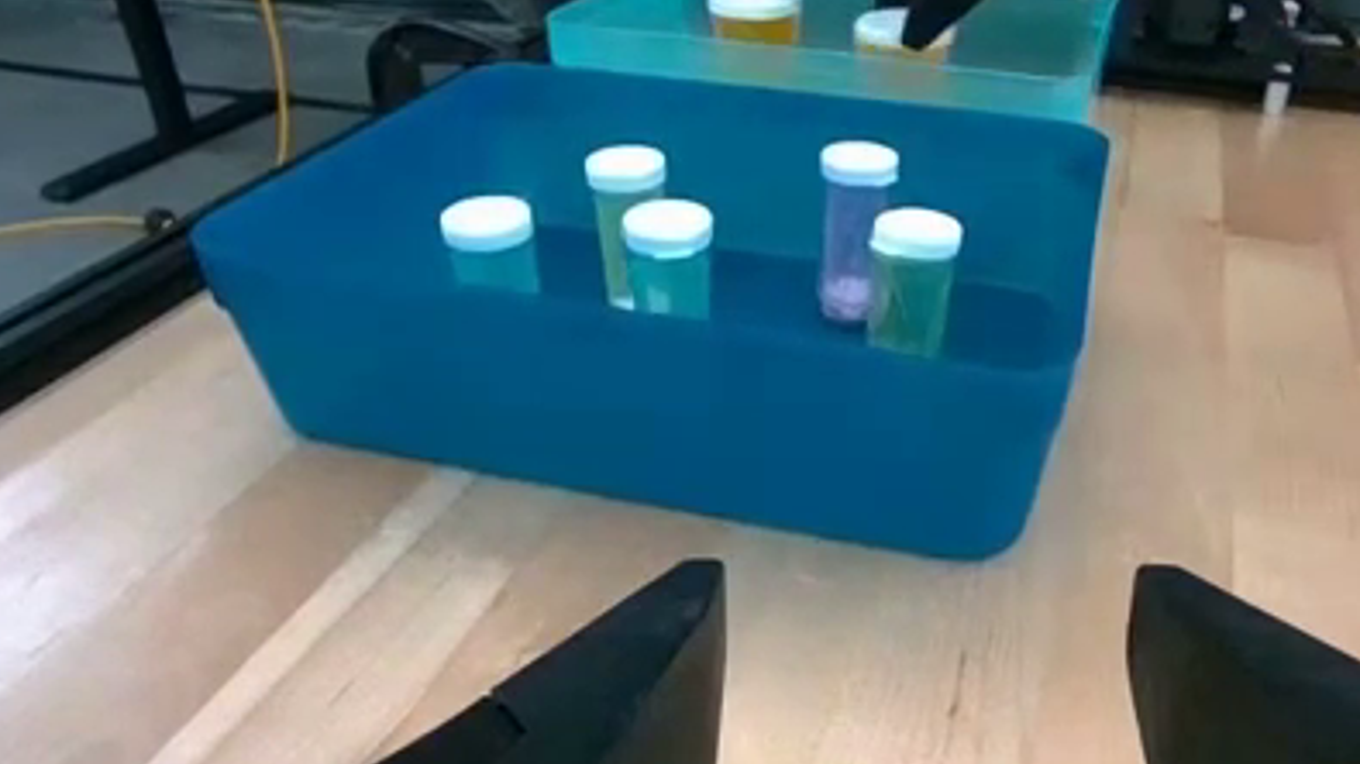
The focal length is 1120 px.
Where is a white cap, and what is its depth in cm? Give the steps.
Pixel: (487, 225)
Endpoints: (442, 225), (531, 225)
Size in pixels = 531 - 442 = 89 px
Real size: about 2.7 cm
Distance from the camera = focal length * real size / size in pixels = 1120 * 2.7 / 89 = 34.0 cm
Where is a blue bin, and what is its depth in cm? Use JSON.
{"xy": [745, 418], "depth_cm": 30.0}
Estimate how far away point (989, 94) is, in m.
0.452
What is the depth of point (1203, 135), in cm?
61.1
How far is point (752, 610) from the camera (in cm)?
29.9
